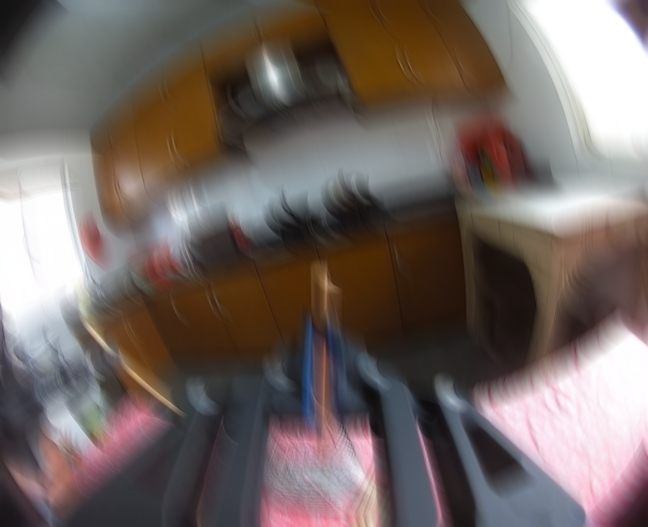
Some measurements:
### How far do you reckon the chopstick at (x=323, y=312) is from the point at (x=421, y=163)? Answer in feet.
6.0

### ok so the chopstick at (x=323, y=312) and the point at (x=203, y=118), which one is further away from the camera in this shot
point at (x=203, y=118)

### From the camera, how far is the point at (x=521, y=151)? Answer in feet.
3.7

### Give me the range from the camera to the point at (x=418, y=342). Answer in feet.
4.5

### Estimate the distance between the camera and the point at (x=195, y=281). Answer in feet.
4.9

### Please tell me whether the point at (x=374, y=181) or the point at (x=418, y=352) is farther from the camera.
point at (x=374, y=181)

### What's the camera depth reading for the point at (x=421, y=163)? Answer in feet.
5.3

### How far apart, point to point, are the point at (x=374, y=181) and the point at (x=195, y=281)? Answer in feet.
4.7

